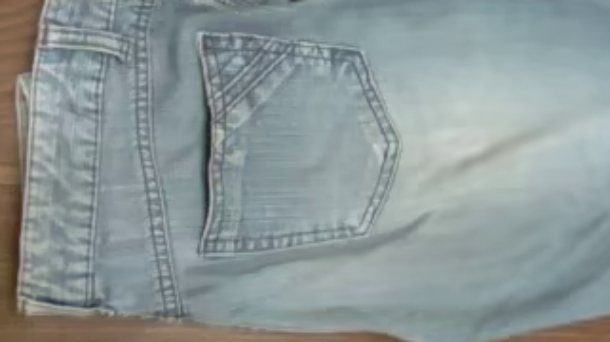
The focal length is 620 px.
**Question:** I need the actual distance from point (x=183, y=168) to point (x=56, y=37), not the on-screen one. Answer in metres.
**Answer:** That's roughly 0.101m.

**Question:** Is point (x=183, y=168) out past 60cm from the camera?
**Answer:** no

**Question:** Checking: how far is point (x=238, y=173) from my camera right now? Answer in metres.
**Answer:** The depth is 0.362m.

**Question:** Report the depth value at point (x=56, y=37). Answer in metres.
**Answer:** Roughly 0.329m from the viewpoint.

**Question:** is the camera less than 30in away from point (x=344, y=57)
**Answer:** yes

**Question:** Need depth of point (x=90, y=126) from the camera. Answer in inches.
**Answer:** Roughly 13.1in.

